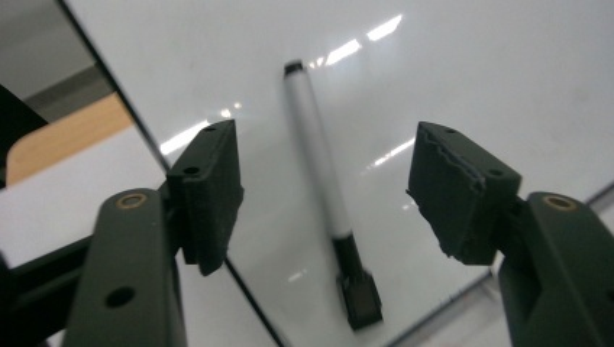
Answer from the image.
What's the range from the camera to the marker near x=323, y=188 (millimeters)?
The marker near x=323, y=188 sits about 141 millimeters away.
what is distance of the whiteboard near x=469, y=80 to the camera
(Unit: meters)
It's roughly 0.155 meters from the lens.
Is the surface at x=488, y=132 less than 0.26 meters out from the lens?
Yes
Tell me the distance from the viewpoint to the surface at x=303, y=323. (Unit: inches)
I'd say 5.6 inches.
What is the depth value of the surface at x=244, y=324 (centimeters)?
19.8 centimeters, roughly.
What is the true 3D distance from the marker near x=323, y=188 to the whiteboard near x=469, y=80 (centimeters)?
~9.2 centimeters
